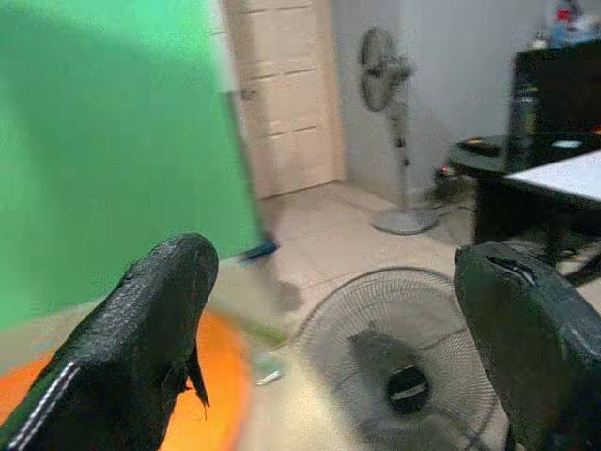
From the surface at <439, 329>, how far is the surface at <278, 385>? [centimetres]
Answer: 58.4 cm
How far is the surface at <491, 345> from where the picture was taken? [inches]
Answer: 3.2 in
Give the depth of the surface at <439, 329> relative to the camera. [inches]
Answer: 30.4 in
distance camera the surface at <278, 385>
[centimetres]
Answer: 27.4 cm
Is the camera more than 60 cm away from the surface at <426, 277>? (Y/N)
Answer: Y
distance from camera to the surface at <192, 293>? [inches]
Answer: 3.3 in
